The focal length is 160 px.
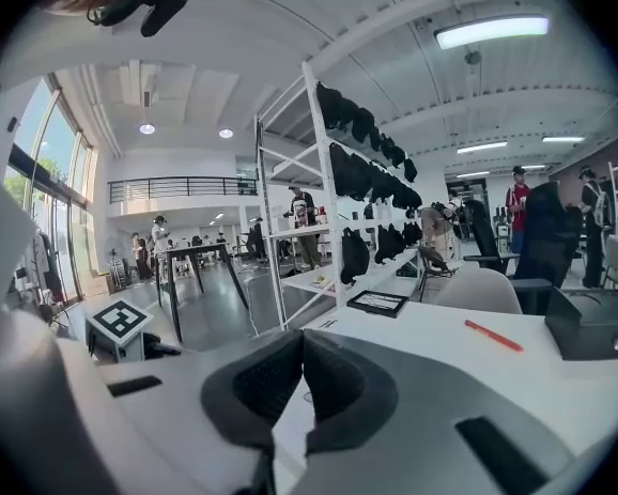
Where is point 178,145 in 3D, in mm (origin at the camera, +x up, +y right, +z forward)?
(3373, -4247, 3868)

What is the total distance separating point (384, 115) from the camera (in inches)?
87.38

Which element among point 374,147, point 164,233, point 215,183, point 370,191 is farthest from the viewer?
point 215,183

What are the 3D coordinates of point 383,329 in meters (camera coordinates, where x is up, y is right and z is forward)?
(-0.181, 0.166, 0.316)

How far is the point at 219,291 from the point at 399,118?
13.958 feet

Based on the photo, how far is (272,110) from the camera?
0.92m

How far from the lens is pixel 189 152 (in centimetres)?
439.7

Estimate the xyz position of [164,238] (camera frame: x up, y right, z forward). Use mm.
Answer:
(227, -3471, 3070)

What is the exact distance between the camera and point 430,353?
20.9cm

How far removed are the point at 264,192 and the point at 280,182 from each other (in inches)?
7.26

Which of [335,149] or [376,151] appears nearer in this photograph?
[335,149]

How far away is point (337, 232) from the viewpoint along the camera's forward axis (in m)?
0.71

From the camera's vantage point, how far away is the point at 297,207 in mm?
1042

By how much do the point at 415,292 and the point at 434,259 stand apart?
1.609 feet

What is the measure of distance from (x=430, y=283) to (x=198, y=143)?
23.583 ft

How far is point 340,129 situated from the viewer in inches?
33.32

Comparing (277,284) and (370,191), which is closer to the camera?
(370,191)

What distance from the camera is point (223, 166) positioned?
5.31 meters

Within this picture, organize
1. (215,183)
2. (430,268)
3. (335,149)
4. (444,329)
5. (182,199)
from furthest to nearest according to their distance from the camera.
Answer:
1. (215,183)
2. (182,199)
3. (430,268)
4. (335,149)
5. (444,329)

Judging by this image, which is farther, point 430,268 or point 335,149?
point 430,268

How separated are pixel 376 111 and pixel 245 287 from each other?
3568 millimetres

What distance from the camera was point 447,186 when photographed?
3.73m

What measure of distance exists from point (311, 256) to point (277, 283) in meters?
1.59
